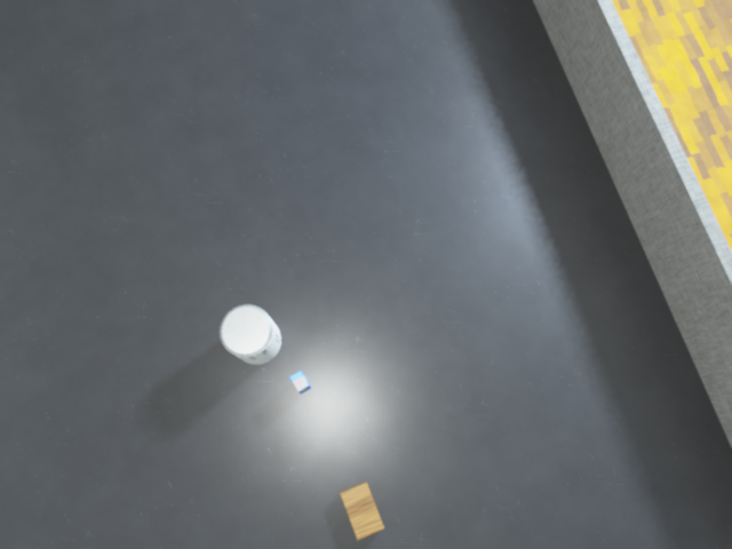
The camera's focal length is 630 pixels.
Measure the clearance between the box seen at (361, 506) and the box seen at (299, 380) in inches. approx. 6 in
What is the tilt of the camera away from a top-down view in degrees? approx. 14°
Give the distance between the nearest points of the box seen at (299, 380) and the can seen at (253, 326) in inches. approx. 2 in
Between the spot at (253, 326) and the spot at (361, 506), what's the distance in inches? approx. 12 in
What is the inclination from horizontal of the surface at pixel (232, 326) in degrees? approx. 0°
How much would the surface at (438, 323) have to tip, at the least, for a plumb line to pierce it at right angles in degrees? approx. 0°
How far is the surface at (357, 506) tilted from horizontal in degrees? approx. 0°
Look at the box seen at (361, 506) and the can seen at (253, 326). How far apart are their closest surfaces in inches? approx. 9 in
